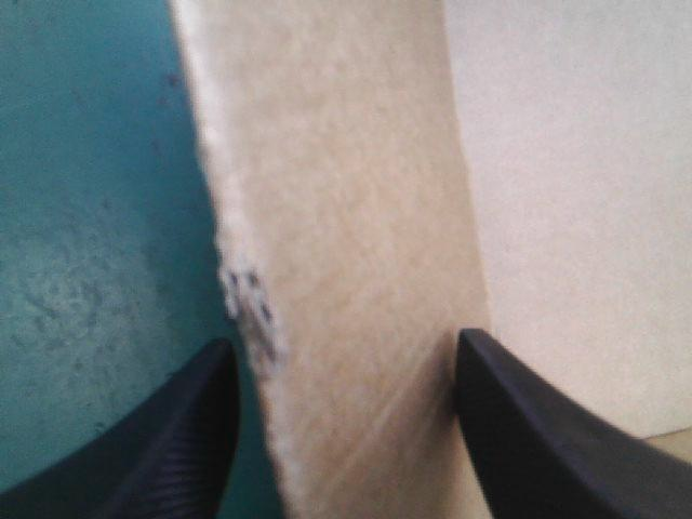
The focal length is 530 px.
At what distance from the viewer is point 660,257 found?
0.18 meters

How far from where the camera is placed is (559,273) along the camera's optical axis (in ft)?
0.59

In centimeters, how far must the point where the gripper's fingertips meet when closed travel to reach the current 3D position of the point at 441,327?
2.6

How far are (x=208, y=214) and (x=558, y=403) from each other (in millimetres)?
117

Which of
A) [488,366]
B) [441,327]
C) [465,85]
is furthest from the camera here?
[465,85]

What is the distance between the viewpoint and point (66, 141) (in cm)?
16.0

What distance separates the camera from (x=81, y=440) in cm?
17.9

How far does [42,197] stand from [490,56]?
5.57 inches

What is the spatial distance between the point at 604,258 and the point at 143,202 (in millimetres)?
150

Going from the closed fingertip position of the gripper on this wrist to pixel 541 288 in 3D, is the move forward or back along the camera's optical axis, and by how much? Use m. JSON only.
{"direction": "forward", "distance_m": 0.059}

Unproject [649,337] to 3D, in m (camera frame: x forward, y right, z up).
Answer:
(0.185, 0.105, -0.036)

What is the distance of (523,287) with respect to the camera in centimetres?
17.8

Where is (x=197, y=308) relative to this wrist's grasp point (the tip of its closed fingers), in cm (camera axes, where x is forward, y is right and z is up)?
(5.3, -4.8, 0.7)

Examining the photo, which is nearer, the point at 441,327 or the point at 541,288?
the point at 441,327

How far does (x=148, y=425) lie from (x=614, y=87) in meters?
0.16

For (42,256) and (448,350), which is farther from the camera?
(42,256)

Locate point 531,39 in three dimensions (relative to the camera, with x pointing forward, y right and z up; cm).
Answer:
(16.3, 5.7, 5.9)

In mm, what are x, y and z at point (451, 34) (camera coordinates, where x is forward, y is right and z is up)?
(160, 33, 59)

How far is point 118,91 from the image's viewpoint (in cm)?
15.8

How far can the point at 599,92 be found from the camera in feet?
0.55

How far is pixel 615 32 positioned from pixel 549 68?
2.2 centimetres

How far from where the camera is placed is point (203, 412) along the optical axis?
0.09 meters

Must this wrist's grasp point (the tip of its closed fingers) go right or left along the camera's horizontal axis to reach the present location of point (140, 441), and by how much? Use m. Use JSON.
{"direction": "left", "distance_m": 0.030}

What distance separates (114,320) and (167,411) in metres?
0.10

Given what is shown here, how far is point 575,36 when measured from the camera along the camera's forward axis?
163 mm

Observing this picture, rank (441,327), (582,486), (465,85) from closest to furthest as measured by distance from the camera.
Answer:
(582,486) → (441,327) → (465,85)

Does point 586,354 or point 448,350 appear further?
point 586,354
